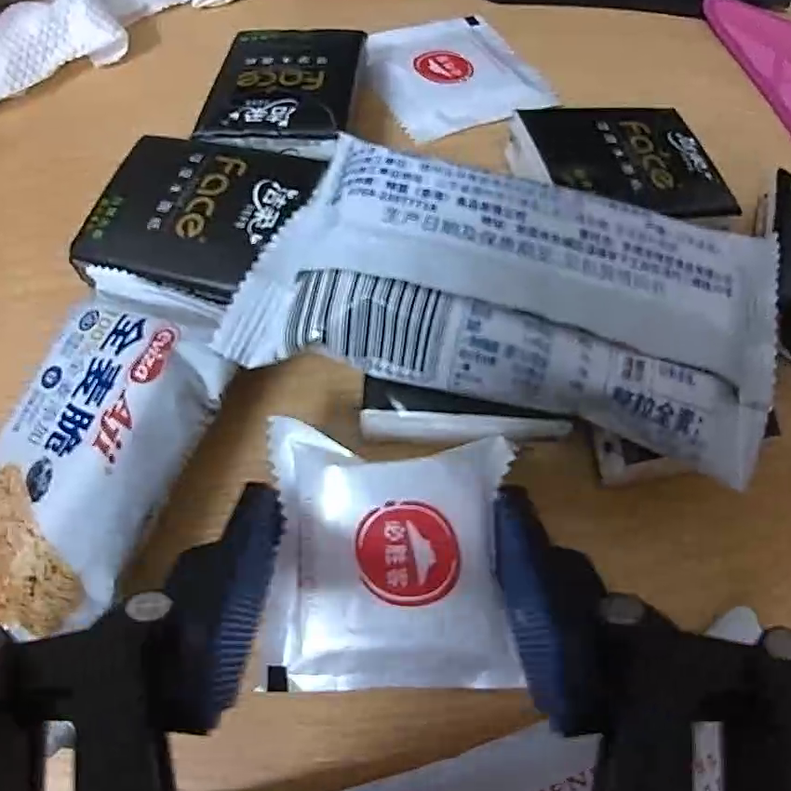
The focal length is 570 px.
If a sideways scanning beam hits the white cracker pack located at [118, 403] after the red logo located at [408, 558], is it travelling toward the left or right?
left

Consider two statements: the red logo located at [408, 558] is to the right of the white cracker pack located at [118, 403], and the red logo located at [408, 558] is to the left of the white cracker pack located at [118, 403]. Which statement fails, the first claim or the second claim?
the second claim

